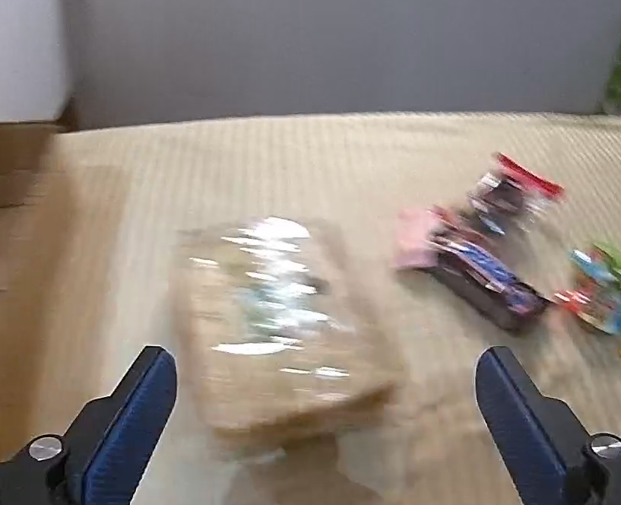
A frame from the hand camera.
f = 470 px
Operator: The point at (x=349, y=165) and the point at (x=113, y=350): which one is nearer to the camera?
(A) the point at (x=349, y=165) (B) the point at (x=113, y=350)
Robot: B
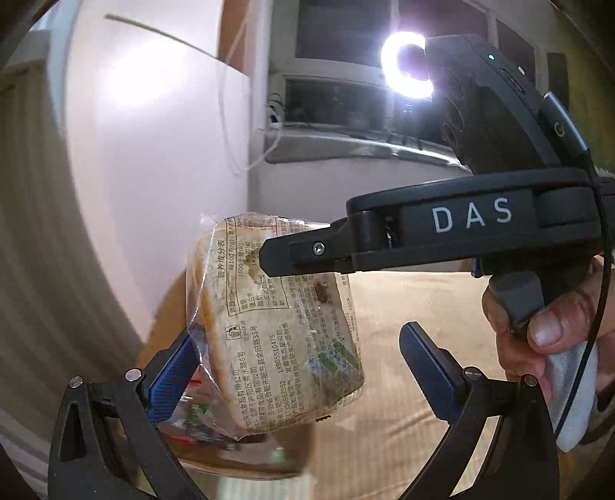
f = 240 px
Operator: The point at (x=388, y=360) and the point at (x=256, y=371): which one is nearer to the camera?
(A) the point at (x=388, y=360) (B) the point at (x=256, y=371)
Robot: B
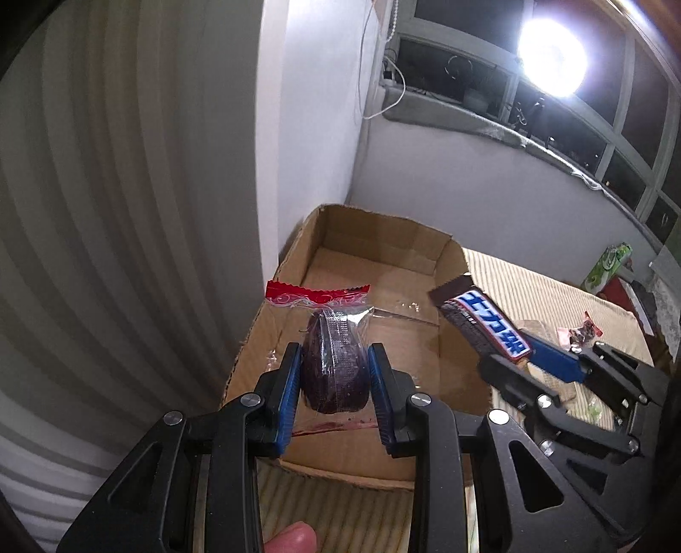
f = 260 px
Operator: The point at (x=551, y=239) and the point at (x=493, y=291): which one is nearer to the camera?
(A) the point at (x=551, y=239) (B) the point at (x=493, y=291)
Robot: B
